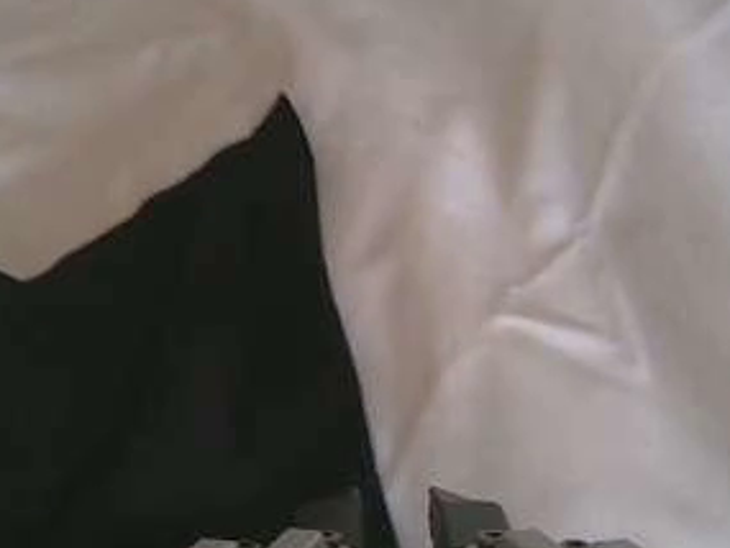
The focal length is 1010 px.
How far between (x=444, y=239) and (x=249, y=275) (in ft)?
0.212

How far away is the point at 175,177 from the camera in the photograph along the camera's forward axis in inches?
14.22

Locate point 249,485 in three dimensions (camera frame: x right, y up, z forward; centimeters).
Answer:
(-3.3, -6.0, 28.4)

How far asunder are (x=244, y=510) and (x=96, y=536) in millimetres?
58

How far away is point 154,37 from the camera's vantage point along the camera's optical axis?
1.448ft

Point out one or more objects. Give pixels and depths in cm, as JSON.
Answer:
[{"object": "black T-shirt", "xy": [80, 441], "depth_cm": 32.9}]

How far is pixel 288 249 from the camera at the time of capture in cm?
30.3

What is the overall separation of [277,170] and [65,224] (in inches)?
5.21

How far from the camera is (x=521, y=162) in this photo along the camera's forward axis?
0.280m

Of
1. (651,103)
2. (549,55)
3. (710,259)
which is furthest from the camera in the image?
(549,55)

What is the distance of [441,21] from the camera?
32.7 cm

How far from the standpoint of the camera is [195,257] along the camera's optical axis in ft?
1.074

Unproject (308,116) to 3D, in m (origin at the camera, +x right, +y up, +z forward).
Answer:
(-0.019, 0.052, 0.335)

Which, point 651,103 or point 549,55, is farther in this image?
point 549,55

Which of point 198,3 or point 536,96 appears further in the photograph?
point 198,3

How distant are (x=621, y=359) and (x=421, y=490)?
2.32 inches

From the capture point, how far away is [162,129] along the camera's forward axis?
0.389 meters

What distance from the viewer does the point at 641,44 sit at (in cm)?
27.5
